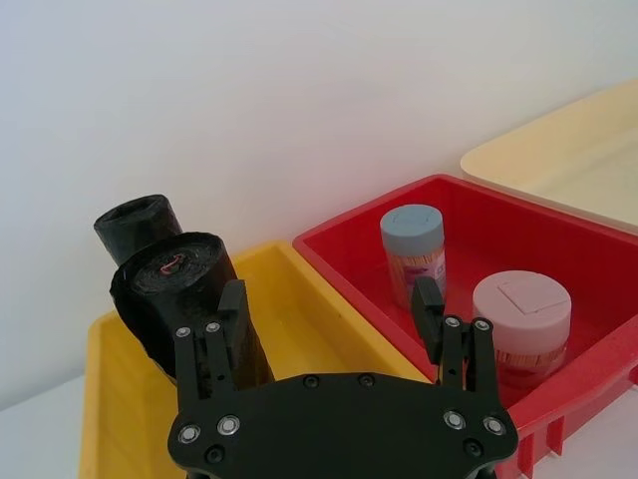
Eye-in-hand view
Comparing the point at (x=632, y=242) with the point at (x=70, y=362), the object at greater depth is the point at (x=70, y=362).
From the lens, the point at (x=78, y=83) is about 296 millimetres away.
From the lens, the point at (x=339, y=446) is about 100 millimetres away.
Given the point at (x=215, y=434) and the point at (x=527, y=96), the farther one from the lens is the point at (x=527, y=96).
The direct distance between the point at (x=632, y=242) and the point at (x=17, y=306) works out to 483 millimetres.
